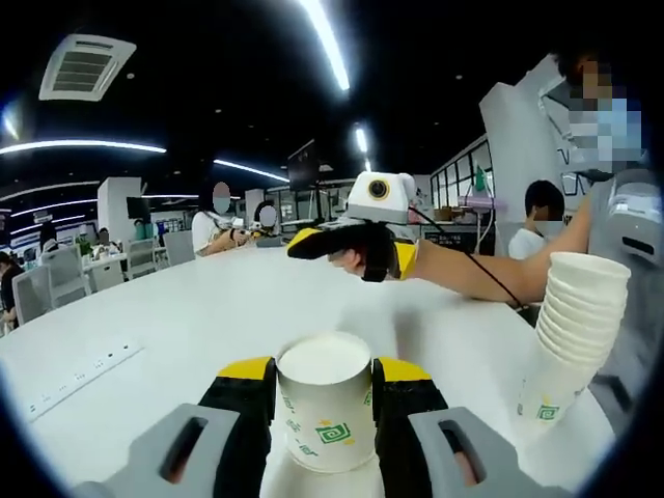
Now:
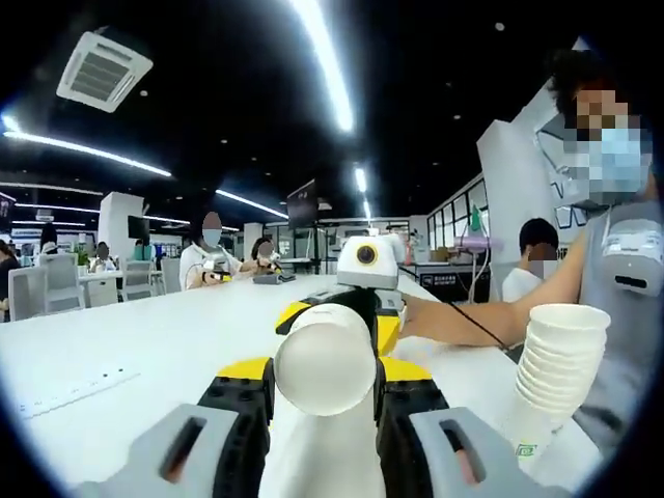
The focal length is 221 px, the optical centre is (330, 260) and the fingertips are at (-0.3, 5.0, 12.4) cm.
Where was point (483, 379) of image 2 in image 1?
[497, 338]
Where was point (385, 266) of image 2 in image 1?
[396, 201]
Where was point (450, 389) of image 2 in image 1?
[464, 346]
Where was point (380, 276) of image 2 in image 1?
[391, 210]
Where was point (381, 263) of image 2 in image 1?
[392, 197]
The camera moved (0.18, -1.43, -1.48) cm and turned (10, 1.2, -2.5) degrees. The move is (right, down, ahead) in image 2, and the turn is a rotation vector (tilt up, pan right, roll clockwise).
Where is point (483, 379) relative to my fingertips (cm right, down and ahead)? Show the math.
Match in image 1: (497, 338)
Lens distortion: too large to triangulate
Depth by eye ≈ 22.1 cm
Right of the camera ≈ 21.8 cm
Down from the camera ≈ 16.8 cm
From the fingertips = (right, down, depth) - fingertips = (21.8, 16.8, 22.1) - (-0.3, 5.0, 12.4) = (22.1, 11.8, 9.7) cm
Is that point where the fingertips would close? no
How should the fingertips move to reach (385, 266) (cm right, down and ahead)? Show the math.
Match in image 1: (396, 201)
Lens distortion: too large to triangulate
Depth by eye ≈ 25.5 cm
Right of the camera ≈ 6.5 cm
Down from the camera ≈ 0.7 cm
From the fingertips = (right, down, depth) - fingertips = (6.5, 0.7, 25.5) - (-0.3, 5.0, 12.4) = (6.8, -4.3, 13.1) cm
Is that point where the fingertips would close? no
